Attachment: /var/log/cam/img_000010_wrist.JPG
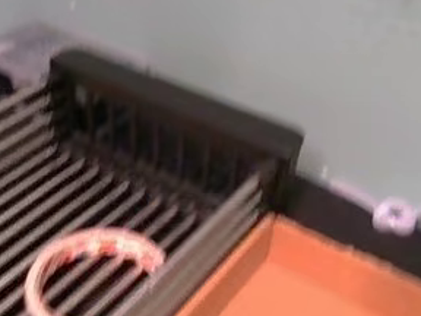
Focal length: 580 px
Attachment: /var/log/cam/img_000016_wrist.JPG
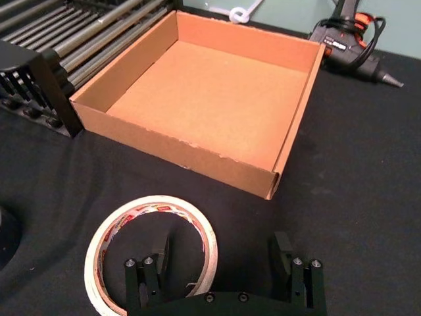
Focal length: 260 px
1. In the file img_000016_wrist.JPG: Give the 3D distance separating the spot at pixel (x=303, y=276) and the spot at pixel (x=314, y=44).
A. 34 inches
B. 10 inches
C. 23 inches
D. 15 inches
B. 10 inches
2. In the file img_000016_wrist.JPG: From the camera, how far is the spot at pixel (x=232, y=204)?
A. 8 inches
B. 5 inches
A. 8 inches
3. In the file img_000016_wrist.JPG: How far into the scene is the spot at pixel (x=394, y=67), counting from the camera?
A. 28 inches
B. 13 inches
B. 13 inches
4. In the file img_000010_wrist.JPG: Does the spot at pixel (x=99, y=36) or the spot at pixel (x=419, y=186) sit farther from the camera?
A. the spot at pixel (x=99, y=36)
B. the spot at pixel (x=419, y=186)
A. the spot at pixel (x=99, y=36)
